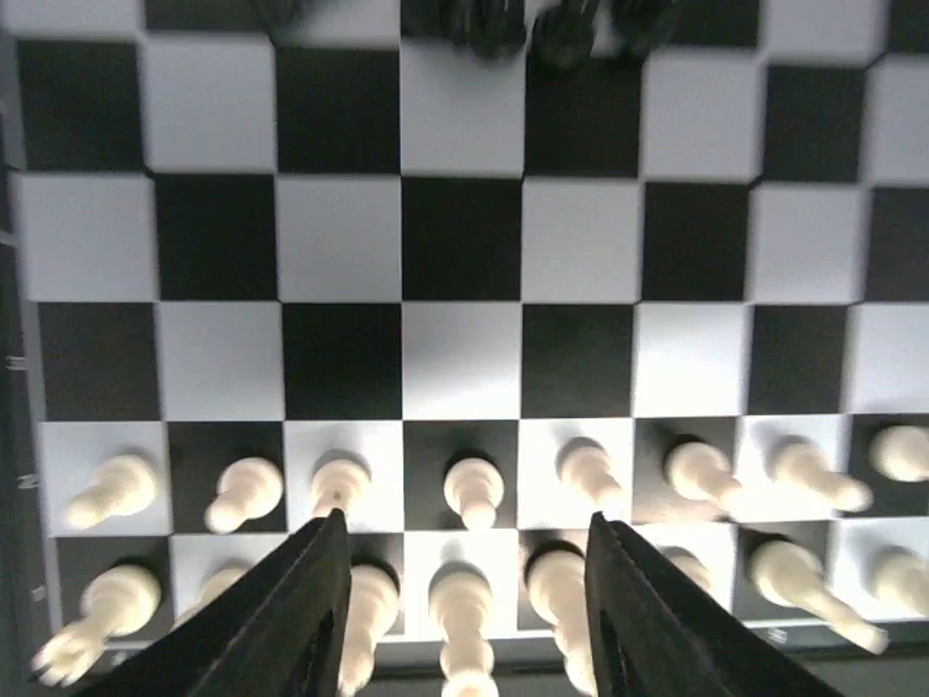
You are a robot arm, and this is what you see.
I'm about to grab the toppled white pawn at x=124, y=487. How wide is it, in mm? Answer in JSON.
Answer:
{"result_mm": 14}
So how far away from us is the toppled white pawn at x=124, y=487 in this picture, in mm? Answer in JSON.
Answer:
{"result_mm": 141}
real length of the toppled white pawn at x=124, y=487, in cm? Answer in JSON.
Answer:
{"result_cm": 2.1}
